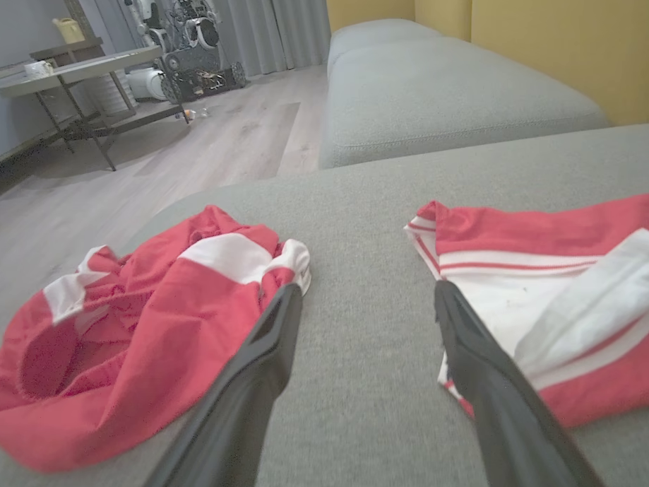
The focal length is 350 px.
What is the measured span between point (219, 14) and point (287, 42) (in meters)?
0.61

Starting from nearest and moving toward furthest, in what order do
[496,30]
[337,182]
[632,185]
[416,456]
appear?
[416,456], [632,185], [337,182], [496,30]

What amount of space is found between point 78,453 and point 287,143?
5.446ft

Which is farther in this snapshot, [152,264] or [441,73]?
[441,73]

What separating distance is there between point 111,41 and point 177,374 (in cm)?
404.6

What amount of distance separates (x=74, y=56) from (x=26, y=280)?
1985 millimetres

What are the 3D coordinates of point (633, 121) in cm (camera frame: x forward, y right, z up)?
(58.7, 58.3, 23.5)

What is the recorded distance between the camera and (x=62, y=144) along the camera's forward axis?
99.73 inches

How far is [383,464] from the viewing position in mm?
173

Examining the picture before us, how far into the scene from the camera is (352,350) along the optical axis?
0.23 m

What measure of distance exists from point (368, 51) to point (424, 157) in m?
1.00

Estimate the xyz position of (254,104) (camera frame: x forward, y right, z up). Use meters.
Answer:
(2.531, -0.479, 0.969)

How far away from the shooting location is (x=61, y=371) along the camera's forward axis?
0.27 m

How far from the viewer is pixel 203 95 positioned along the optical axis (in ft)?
10.00

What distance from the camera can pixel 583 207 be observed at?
28.1cm

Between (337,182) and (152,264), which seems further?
(337,182)

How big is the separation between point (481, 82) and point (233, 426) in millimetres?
858

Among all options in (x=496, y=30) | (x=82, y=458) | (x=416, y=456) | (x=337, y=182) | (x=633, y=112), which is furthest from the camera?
(x=496, y=30)

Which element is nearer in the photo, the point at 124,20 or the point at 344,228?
the point at 344,228

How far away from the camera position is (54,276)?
1.13 metres

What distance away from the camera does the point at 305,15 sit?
3.26 m

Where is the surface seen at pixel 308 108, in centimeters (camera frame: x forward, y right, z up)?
(221.3, -9.0, 83.5)

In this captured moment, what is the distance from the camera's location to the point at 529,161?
1.223 ft
